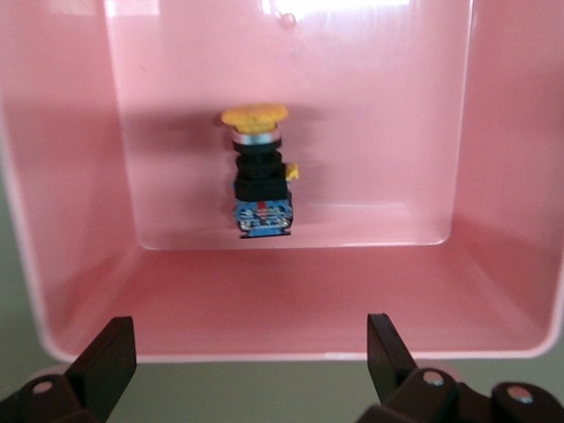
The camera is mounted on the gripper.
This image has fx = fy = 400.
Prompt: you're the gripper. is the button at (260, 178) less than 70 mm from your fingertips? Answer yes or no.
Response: no

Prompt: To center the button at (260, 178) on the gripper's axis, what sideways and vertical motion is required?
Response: right: 1 mm, then up: 50 mm

